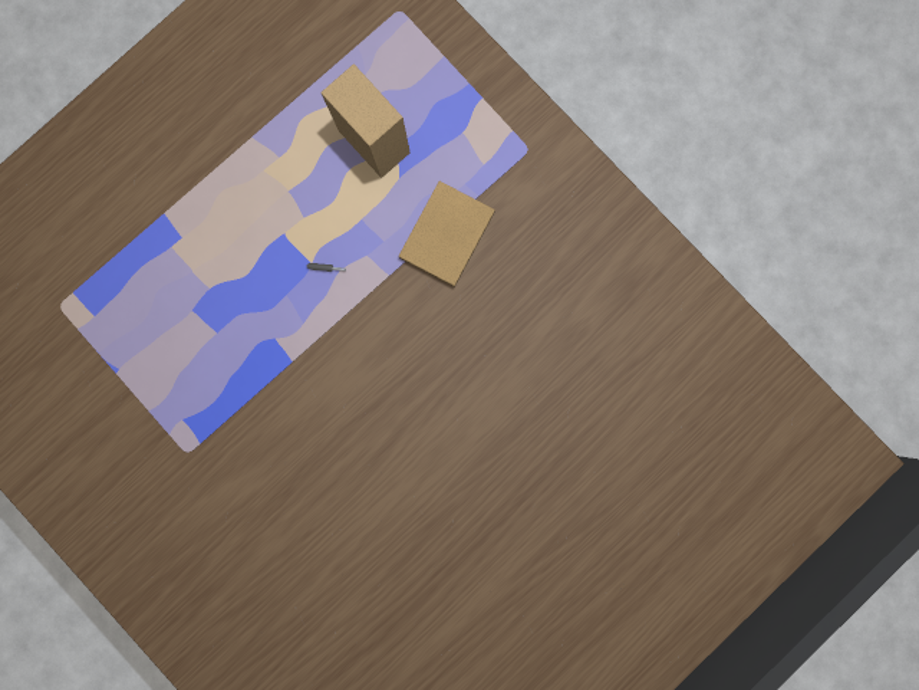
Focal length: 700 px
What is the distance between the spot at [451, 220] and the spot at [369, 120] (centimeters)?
17.1 cm
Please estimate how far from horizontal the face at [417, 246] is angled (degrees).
0 deg
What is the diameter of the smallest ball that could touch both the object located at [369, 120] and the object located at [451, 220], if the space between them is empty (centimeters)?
5.7 cm
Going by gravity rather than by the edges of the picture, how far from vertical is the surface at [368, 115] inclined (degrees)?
90 deg
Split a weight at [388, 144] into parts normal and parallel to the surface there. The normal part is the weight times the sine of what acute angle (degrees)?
0 deg
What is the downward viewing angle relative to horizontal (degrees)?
86 deg
